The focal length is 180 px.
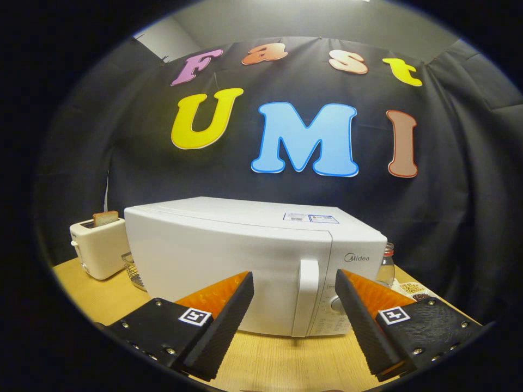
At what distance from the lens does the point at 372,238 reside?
6.37 inches

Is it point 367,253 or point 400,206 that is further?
point 400,206

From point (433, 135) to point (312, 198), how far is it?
0.618 m

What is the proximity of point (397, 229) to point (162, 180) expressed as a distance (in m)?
0.940

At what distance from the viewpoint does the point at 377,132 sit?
0.486m

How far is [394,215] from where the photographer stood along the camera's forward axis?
48.4 cm

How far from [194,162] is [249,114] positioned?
28.7 centimetres

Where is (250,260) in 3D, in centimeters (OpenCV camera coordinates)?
(-1.4, 8.3, 18.9)

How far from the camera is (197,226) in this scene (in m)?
0.199

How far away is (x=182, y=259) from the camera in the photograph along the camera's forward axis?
8.23 inches

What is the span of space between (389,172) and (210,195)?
63.2cm

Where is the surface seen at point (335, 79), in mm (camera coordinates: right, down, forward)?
(261, -548, 522)

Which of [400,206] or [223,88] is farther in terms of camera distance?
[223,88]

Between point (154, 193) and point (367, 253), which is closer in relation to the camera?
point (367, 253)

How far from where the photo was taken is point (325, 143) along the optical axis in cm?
52.6

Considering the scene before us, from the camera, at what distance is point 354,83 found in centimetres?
50.3

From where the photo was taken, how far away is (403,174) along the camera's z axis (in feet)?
1.546

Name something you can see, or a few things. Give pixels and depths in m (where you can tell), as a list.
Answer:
- microwave [226, 262]: 0.195 m
- table [280, 359]
